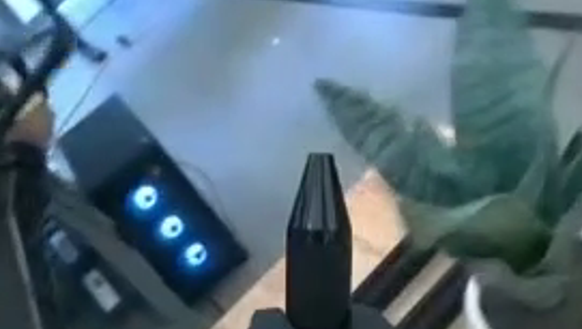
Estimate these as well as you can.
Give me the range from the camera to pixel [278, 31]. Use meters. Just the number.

3.03

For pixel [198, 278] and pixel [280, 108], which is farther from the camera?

pixel [280, 108]

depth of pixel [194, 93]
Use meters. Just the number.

3.01

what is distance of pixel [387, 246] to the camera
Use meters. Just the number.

0.58

